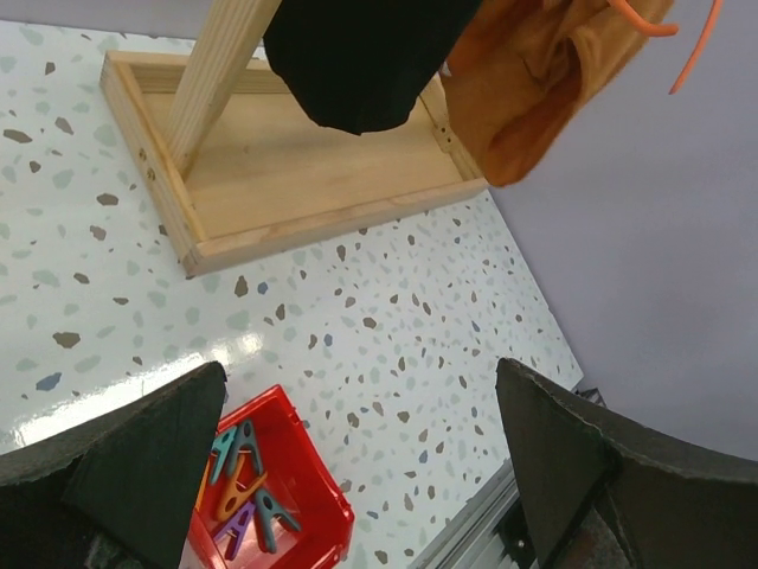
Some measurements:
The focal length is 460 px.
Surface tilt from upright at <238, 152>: 89°
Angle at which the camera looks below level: 47°
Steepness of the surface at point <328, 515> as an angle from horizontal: 79°
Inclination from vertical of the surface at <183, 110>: 1°
